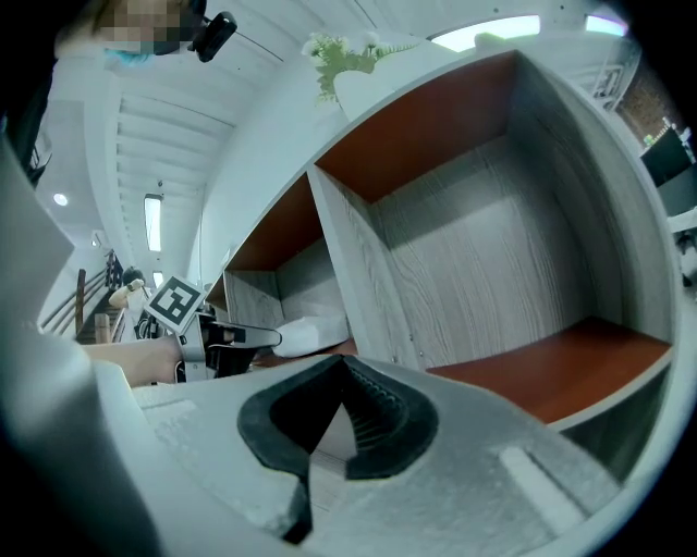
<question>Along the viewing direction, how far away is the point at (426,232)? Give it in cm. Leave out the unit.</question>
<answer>20.8</answer>
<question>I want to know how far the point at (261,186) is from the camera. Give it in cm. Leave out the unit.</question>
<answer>49.2</answer>
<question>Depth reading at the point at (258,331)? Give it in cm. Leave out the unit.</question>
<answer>21.5</answer>
